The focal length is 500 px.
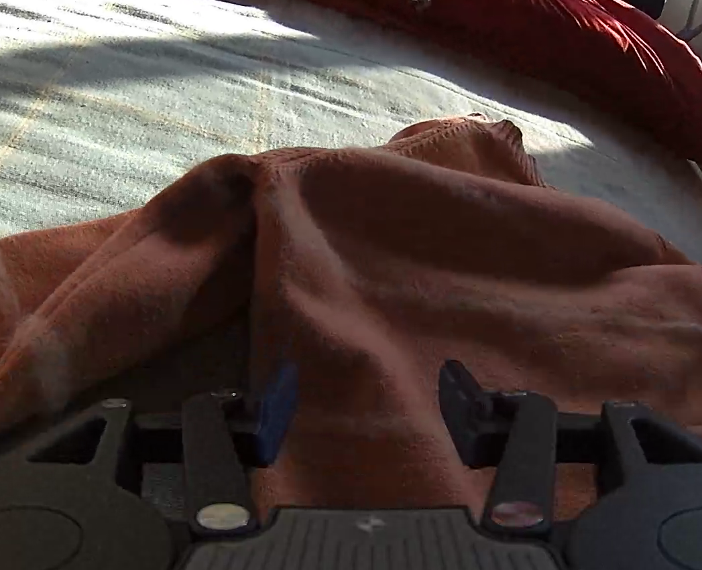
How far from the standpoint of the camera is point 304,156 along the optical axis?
0.25 m

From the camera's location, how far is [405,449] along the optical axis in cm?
20.1

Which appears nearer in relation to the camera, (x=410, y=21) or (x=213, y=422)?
(x=213, y=422)

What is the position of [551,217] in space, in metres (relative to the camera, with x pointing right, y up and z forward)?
(0.140, 0.046, 0.329)

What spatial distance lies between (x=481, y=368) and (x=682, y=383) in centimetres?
18.5

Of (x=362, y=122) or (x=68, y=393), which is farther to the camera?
(x=362, y=122)

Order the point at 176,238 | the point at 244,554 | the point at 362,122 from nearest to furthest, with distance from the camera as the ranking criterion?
the point at 244,554, the point at 176,238, the point at 362,122

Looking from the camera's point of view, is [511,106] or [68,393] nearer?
[68,393]

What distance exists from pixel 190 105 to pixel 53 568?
331mm

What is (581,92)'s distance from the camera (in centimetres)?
71.7

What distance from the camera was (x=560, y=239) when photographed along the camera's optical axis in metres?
0.33

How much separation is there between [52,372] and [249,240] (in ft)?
0.34

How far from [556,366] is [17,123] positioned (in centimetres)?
36.1

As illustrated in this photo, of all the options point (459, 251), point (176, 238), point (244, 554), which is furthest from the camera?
point (459, 251)

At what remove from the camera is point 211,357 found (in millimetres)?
212

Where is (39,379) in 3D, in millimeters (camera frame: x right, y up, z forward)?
(-108, -34, 147)

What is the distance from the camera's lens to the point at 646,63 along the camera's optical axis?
0.69 m

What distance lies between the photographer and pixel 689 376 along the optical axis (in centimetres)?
31.6

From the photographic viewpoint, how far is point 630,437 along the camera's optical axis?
76 millimetres

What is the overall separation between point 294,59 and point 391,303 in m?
0.29

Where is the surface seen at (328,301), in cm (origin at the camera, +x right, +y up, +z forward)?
(-1.0, -0.8, 22.7)

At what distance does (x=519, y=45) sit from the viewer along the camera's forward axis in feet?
2.15

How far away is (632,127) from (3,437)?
944 mm
